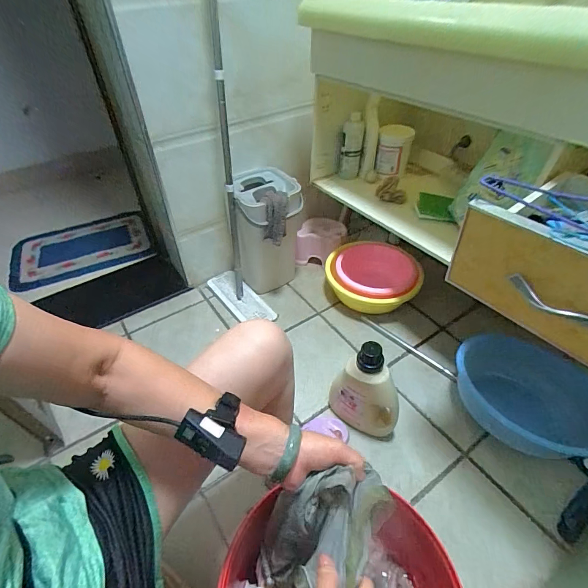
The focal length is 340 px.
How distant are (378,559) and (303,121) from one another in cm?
120.9

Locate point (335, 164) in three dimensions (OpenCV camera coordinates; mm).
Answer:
(135, -426, 1148)

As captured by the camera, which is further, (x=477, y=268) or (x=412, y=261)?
(x=412, y=261)

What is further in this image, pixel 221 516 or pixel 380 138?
pixel 380 138

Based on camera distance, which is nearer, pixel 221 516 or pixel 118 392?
pixel 118 392

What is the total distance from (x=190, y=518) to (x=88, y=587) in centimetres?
55.8

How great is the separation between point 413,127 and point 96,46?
37.54 inches

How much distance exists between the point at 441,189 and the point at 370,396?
0.764 meters

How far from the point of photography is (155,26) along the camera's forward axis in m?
0.809

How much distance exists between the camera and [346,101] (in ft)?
3.296

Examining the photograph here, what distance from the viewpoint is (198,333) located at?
114.4 centimetres

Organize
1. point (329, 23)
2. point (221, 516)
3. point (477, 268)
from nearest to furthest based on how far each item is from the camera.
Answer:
point (477, 268) → point (221, 516) → point (329, 23)

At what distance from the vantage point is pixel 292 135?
1.219 meters

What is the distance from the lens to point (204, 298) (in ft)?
4.161

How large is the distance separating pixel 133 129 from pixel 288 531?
1058 millimetres

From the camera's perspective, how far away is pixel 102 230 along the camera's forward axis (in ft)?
5.159

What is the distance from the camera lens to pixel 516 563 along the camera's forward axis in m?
0.702

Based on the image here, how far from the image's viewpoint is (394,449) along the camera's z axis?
34.52 inches

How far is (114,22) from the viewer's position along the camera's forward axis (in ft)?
2.574

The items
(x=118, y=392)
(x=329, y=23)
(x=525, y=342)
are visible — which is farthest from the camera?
(x=525, y=342)

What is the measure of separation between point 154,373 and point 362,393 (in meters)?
0.555

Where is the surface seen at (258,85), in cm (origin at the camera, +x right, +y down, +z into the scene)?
(-10.9, -61.9, 103.3)

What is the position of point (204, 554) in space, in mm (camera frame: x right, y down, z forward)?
(-199, 581, 711)
